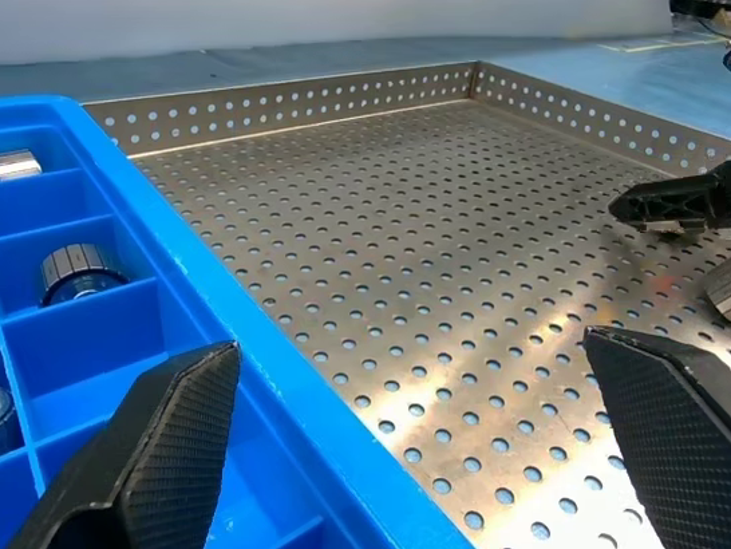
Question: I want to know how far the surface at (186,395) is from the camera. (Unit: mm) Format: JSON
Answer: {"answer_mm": 79}

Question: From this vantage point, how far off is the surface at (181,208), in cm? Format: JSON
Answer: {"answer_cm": 34.8}

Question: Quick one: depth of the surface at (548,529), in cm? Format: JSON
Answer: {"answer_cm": 17.9}

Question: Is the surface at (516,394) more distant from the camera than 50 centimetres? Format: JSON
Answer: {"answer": false}

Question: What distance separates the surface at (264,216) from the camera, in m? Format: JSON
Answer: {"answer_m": 0.345}

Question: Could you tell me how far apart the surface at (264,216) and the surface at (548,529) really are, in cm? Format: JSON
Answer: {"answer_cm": 24.5}

